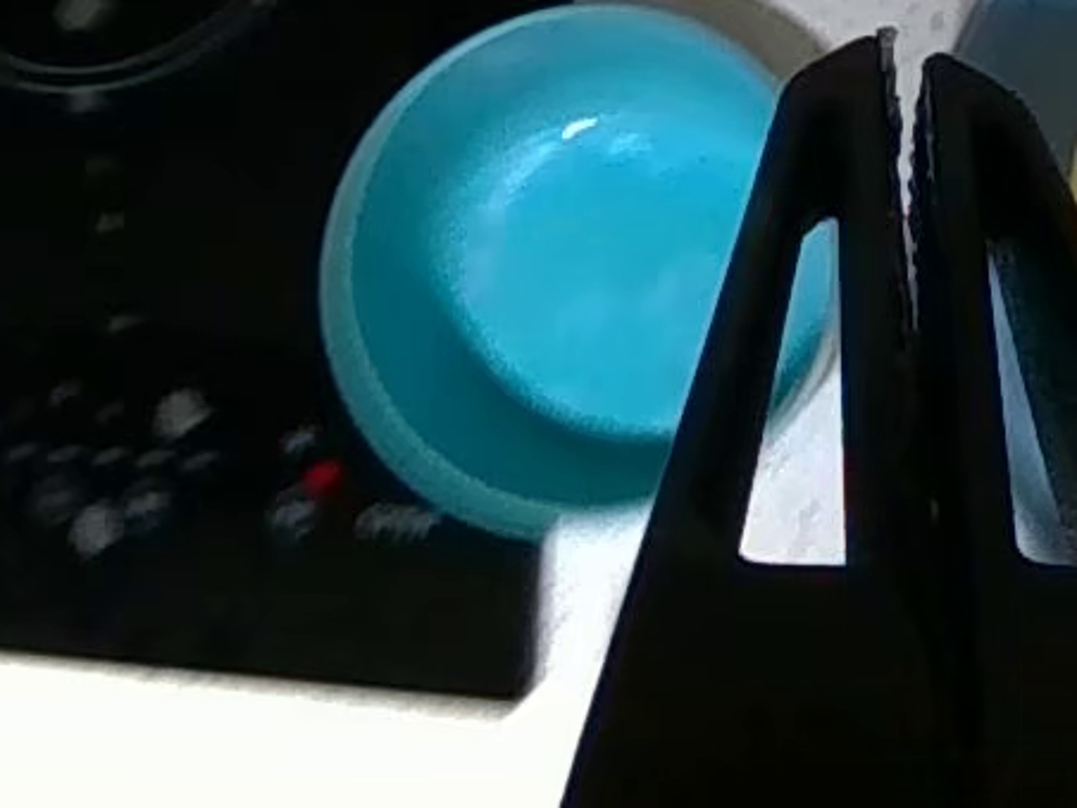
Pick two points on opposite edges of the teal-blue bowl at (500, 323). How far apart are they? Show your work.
Physical size ≈ 11.9 cm
Endpoints: (440, 509), (605, 6)
Size in pixels = √((605 - 440)² + (509 - 6)²) = 529 px
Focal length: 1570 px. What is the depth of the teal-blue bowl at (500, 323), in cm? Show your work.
Depth = focal length · physical size / size in pixels = 1570 · 11.9 / 529 = 35.3 cm
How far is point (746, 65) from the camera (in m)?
0.36
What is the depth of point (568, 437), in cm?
36.0
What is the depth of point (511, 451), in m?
0.35
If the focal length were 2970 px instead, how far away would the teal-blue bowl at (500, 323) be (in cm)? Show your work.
Depth = focal length · physical size / size in pixels = 2970 · 11.9 / 529 = 66.8 cm
